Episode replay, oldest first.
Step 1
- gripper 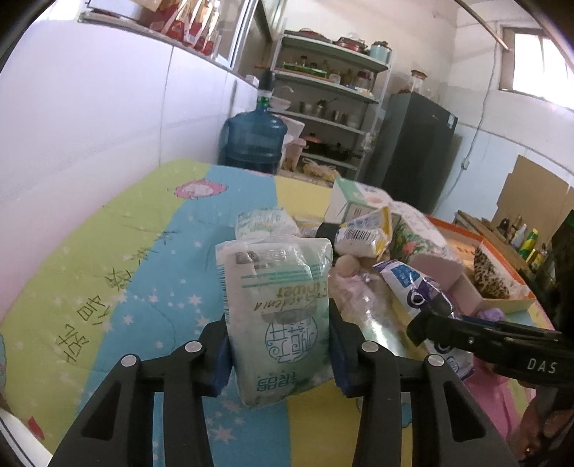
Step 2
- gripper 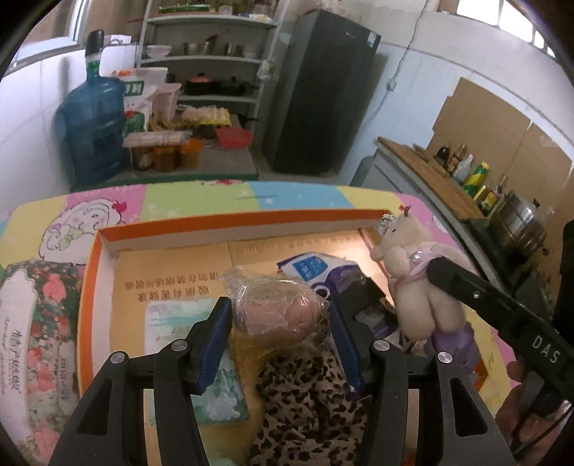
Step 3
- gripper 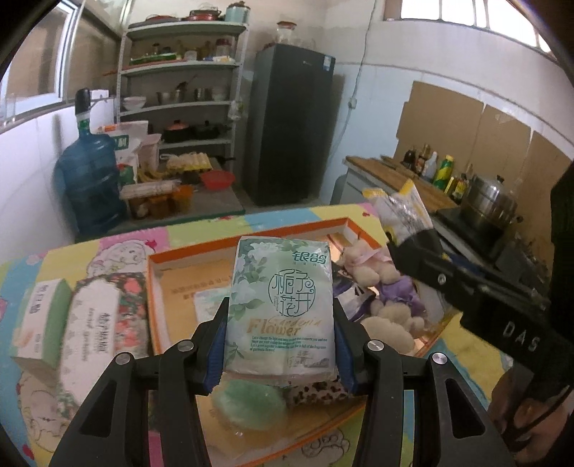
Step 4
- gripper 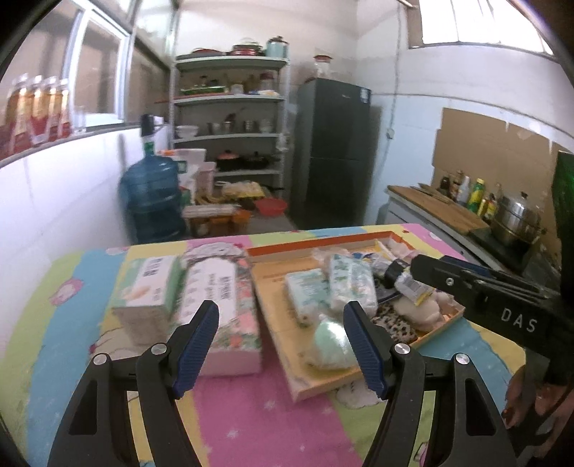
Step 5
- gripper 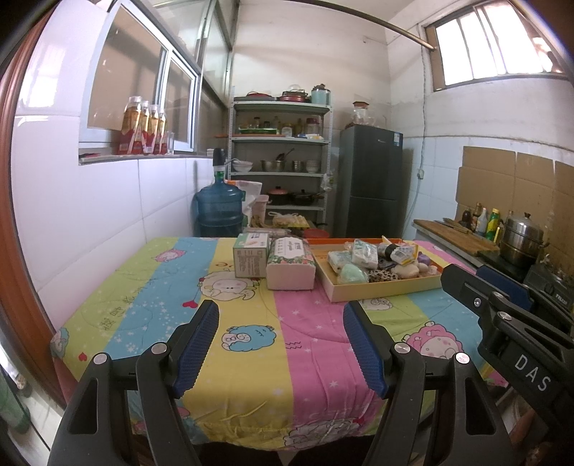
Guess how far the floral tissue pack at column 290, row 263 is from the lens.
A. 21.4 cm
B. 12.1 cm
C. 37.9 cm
C

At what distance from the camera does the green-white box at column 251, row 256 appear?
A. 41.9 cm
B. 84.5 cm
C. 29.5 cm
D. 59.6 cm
A

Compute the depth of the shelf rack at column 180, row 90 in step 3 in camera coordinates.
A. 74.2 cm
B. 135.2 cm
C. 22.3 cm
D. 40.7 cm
B

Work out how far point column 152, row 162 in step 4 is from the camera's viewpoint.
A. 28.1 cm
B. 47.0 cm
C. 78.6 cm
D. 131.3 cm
C

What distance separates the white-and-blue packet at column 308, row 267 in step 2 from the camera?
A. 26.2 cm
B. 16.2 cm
B

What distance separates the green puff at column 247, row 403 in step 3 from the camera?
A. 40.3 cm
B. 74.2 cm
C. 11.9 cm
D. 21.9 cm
C

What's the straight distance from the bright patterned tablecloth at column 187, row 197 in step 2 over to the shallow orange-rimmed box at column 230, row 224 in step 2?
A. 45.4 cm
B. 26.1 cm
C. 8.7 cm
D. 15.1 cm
C

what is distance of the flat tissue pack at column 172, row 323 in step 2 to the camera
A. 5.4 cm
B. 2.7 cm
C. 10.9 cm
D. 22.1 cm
C

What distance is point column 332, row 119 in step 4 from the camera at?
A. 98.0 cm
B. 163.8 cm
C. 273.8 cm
B

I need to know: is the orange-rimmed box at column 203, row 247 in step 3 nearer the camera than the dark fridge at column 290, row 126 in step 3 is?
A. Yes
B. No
A

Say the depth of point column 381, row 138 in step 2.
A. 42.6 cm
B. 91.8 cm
B

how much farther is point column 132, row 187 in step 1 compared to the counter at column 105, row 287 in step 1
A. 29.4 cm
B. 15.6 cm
B

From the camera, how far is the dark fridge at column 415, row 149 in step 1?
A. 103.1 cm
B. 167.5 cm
B

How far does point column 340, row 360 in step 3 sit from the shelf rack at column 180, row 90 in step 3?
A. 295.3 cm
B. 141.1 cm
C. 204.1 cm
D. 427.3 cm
C

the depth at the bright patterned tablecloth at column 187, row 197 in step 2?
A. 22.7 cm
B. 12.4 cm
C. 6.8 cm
A

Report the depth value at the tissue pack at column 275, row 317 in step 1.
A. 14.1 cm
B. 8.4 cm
B

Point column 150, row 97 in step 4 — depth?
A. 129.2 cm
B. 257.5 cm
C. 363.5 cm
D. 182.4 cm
A

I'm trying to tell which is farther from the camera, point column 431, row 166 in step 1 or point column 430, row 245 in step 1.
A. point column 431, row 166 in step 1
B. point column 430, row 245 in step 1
A

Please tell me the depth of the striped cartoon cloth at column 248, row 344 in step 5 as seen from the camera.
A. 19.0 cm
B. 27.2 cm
B

